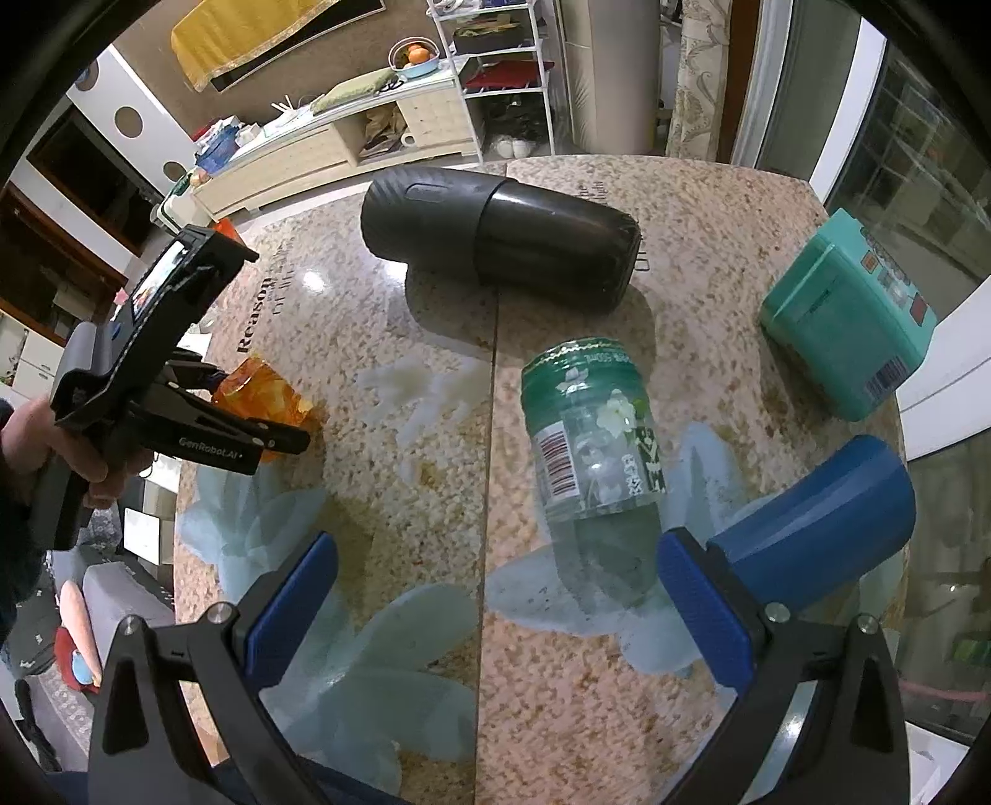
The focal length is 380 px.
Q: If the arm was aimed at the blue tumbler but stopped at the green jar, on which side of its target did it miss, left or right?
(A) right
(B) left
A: (B) left
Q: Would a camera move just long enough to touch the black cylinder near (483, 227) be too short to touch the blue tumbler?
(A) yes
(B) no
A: (B) no
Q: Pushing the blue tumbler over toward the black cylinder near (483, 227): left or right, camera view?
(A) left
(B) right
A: (A) left
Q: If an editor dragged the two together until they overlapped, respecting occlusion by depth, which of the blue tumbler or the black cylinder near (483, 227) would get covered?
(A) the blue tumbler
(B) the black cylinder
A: (B) the black cylinder
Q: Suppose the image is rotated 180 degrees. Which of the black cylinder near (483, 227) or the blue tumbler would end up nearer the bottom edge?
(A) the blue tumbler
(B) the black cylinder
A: (B) the black cylinder
